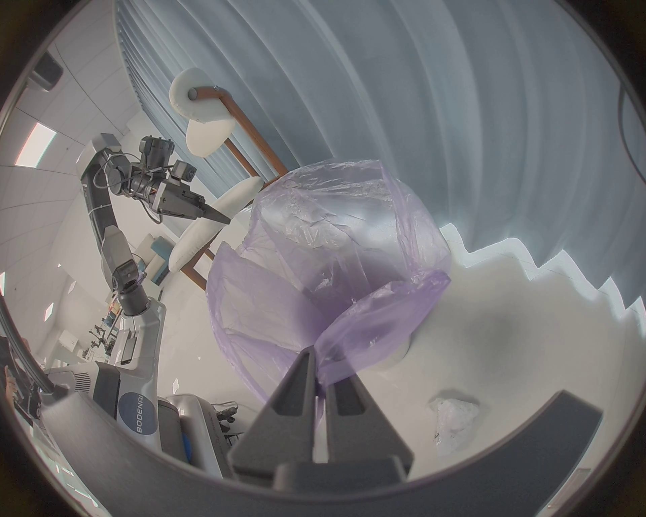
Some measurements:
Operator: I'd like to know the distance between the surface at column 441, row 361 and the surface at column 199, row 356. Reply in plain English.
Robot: About 1.093 metres.
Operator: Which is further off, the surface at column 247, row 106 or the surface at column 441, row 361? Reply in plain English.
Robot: My answer is the surface at column 247, row 106.
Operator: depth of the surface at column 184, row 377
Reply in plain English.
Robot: Estimated at 0.693 metres.
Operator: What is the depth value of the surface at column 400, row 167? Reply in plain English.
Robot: 0.394 metres from the camera.
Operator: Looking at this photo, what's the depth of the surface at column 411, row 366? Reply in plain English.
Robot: It's 0.364 metres away.
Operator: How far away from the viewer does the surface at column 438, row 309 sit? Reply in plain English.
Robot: The camera is 0.420 metres from the surface at column 438, row 309.
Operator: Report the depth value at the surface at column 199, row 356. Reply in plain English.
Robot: It's 0.763 metres away.
